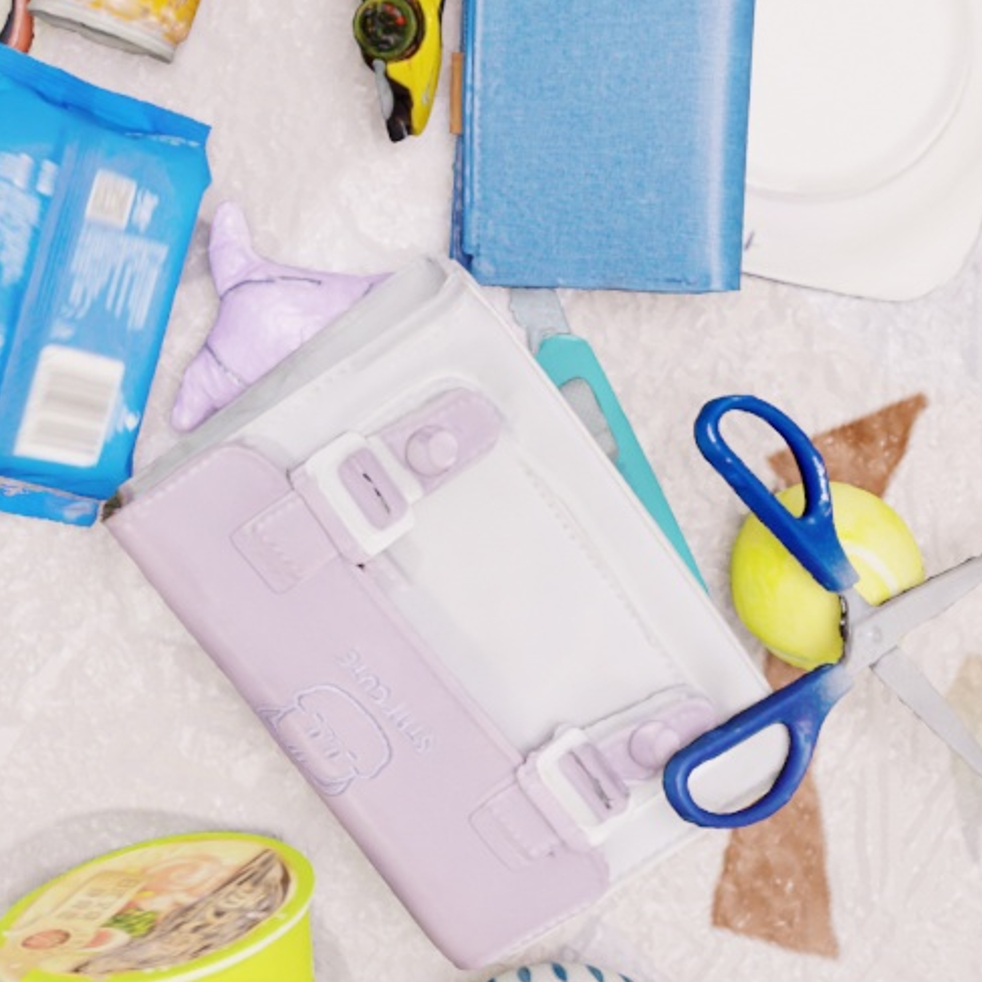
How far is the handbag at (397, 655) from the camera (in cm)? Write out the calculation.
Opposite edges: (265, 373), (647, 860)
Actual size ≈ 20.1 cm
Apparent size = √((647 - 265)² + (860 - 373)²) = 619 px
Focal length ≈ 1850 px
Distance = focal length × actual size / apparent size = 1850 × 20.1 / 619 = 60.1 cm
